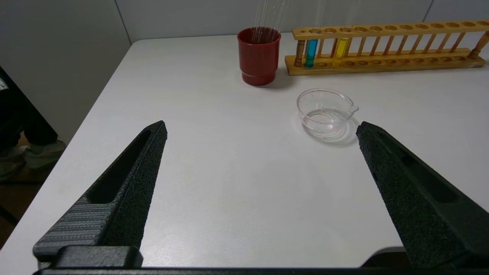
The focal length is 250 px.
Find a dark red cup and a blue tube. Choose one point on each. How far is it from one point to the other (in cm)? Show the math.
Dark red cup: pixel (258, 54), depth ≈ 44.4 cm
Blue tube: pixel (313, 42), depth ≈ 48.1 cm
Offset in the image plane ≈ 11.5 cm
Depth offset = 48.1 - 44.4 = 3.7 cm
Straight-line distance = √(offset in the image plane² + depth offset²) = √(11.5² + 3.7²) = 12.1 cm
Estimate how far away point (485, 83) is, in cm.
45.9
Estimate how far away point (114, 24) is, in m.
0.660
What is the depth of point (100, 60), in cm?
73.9
